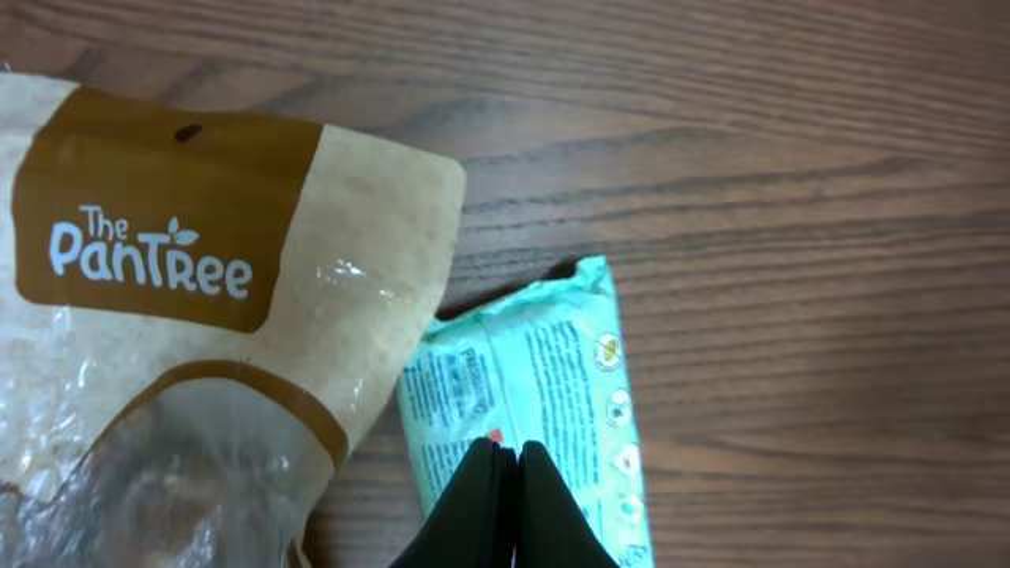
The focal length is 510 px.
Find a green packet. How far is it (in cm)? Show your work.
Pixel: (513, 377)
Endpoints: (408, 444), (631, 410)
Size in pixels = sqrt((631 - 408)**2 + (444 - 410)**2) = 226 px
Physical size ~ 7.3 cm
Distance from the camera = focal length * physical size / size in pixels = 510 * 7.3 / 226 = 16.5 cm
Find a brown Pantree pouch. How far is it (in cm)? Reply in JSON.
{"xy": [229, 239], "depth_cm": 13.0}
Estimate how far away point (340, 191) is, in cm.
14.1
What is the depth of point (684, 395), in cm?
20.0
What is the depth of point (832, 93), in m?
0.203
